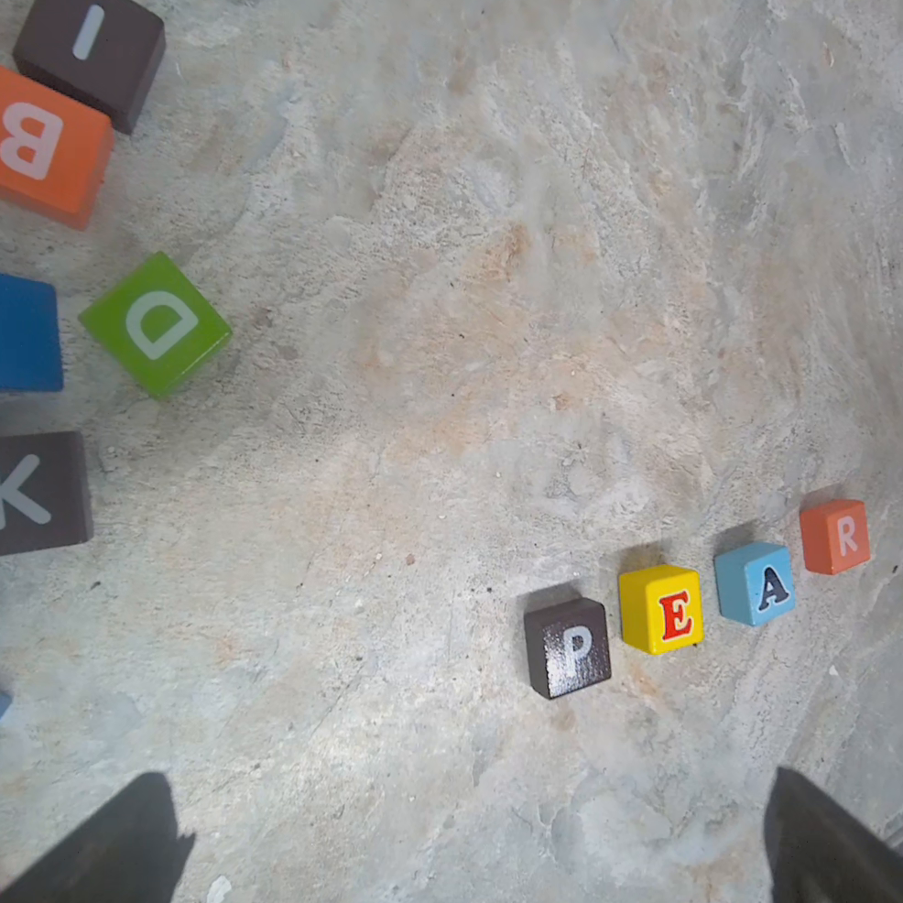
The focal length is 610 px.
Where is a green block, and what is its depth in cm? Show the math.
Position in the image: (155, 320)
Edges: (118, 359), (196, 289)
Apparent span = √((196 - 118)² + (359 - 289)²) = 105 px
Physical span ≈ 2.8 cm
Distance from the camera = focal length · physical span / apparent span = 610 · 2.8 / 105 = 16.3 cm
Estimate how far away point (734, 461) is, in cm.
29.4
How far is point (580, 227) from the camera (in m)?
0.255
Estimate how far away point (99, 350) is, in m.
0.184
